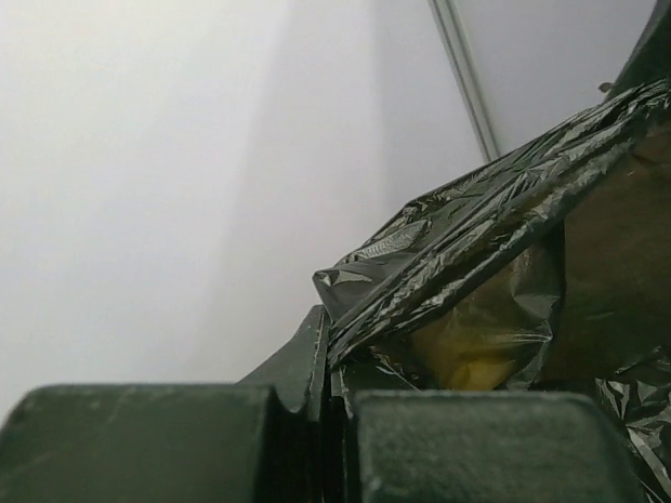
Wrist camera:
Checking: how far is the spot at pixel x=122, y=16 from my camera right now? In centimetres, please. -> 55.0 centimetres
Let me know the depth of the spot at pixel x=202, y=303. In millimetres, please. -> 658 millimetres
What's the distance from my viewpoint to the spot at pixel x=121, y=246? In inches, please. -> 23.0 inches
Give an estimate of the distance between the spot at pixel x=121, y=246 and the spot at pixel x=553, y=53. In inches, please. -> 29.3 inches
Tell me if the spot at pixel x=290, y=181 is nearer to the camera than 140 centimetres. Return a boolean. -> true
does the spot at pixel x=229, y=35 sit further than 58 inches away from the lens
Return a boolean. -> false
